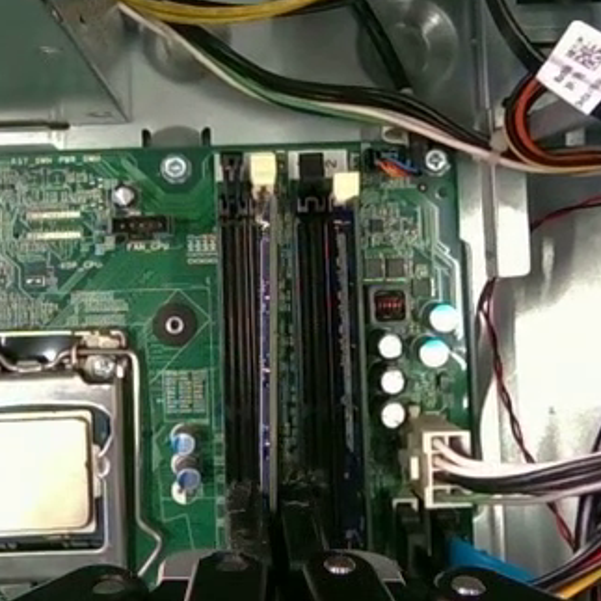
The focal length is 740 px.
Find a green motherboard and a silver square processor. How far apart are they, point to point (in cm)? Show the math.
Green motherboard: at (255, 306), depth ~ 19.4 cm
Silver square processor: at (32, 484), depth ~ 19.6 cm
Gap in the image plane ~ 7.6 cm
Depth gap = 19.6 - 19.4 = 0.2 cm
Distance = sqrt(gap in the image plane**2 + depth gap**2) = sqrt(7.6**2 + 0.2**2) = 7.6 cm
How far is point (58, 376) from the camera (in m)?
0.20
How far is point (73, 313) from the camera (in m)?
0.20
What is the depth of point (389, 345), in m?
0.19
